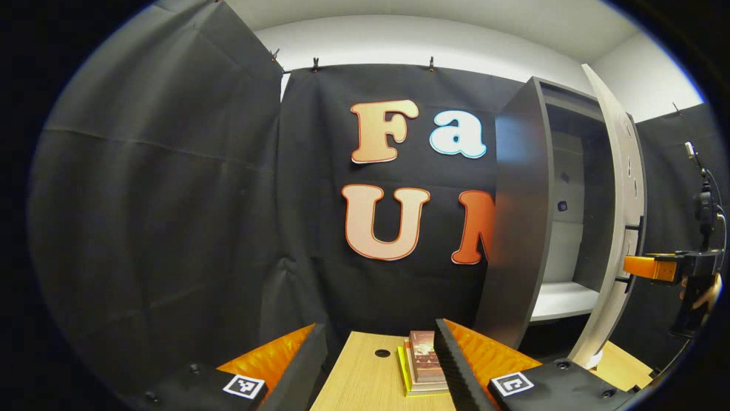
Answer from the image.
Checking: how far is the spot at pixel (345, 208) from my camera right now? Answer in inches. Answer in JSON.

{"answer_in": 35.9}

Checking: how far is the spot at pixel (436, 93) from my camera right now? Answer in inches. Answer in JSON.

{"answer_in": 34.9}

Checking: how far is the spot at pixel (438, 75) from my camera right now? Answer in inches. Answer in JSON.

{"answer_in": 35.1}

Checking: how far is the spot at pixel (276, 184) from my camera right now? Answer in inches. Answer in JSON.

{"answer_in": 35.4}

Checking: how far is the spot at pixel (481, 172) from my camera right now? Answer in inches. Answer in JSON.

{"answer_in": 32.2}

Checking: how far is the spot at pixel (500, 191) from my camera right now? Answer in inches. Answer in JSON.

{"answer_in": 26.1}

